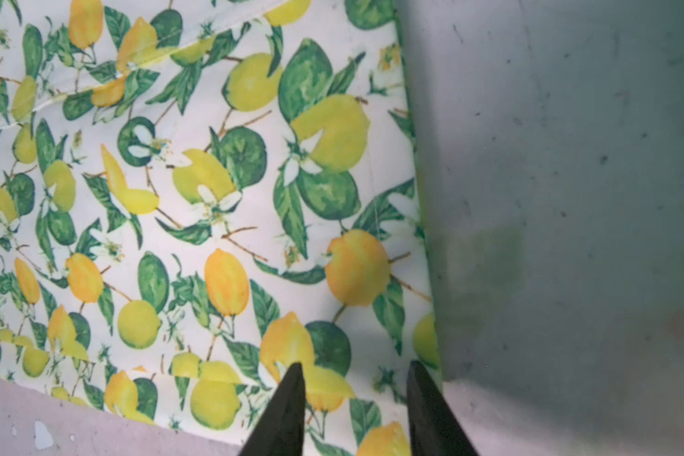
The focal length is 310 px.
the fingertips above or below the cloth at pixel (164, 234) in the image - Below.
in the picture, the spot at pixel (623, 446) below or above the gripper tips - Below.
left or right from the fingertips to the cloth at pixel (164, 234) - Left.
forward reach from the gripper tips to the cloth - 0.047 meters.
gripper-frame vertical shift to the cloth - 0.017 meters up.
